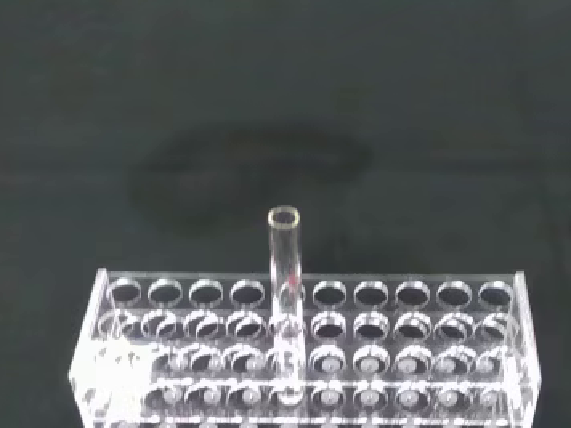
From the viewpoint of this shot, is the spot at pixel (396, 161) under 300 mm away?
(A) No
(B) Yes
A
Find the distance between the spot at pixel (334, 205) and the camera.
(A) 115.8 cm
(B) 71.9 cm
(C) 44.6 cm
B
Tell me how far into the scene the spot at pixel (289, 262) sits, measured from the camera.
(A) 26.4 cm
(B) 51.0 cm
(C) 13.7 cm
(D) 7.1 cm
B
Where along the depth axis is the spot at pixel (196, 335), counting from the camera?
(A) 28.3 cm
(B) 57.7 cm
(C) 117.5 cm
B
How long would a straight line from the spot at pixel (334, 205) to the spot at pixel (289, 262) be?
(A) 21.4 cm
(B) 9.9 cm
A
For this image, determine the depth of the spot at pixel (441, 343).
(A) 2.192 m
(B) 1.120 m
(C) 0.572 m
C
